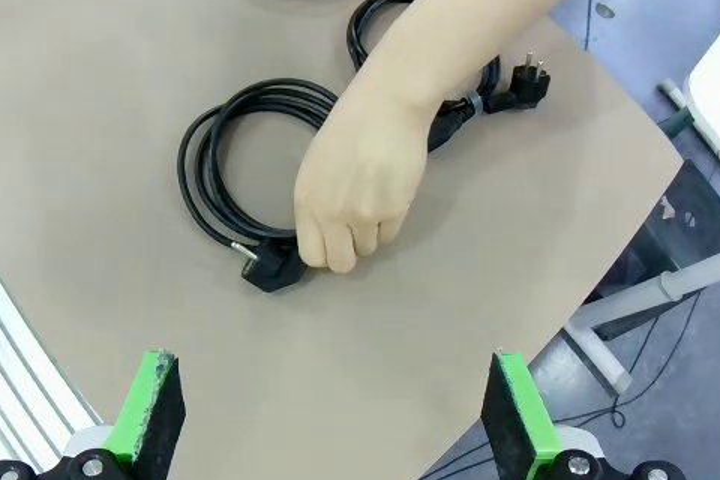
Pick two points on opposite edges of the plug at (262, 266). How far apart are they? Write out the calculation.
Actual size ≈ 4.7 cm
Edges: (242, 269), (301, 261)
Size in pixels = sqrt((301 - 242)^2 + (269 - 261)^2) = 60 px
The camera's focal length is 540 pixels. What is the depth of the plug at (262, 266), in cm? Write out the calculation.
Distance = focal length * actual size / size in pixels = 540 * 4.7 / 60 = 42.3 cm
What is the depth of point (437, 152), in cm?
46.8
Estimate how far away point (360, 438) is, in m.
0.41
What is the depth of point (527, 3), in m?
0.32
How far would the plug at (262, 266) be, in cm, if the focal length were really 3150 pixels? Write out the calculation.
Distance = focal length * actual size / size in pixels = 3150 * 4.7 / 60 = 246.8 cm
